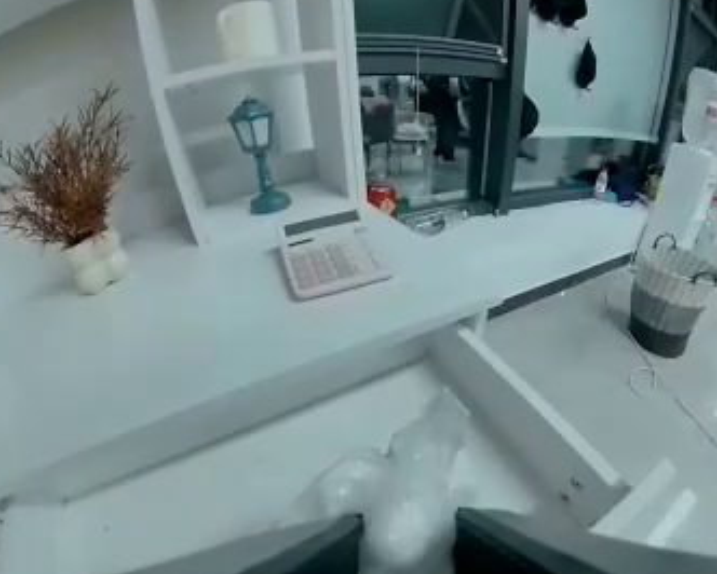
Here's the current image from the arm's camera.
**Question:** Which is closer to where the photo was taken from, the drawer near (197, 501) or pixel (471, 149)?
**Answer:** drawer near (197, 501)

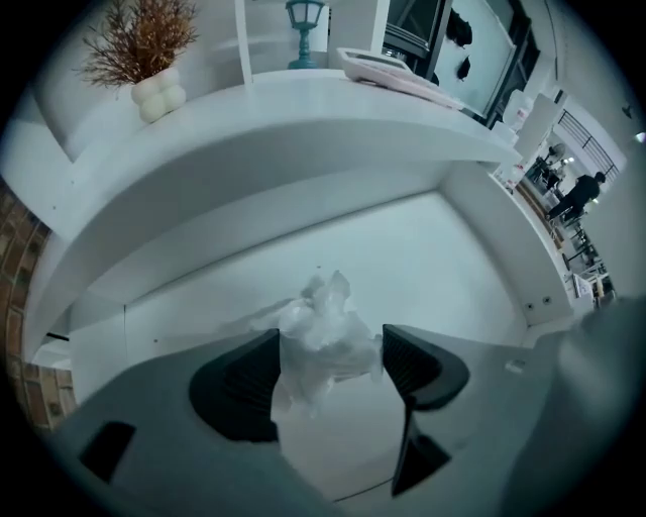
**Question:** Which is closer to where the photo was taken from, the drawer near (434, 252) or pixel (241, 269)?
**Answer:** pixel (241, 269)

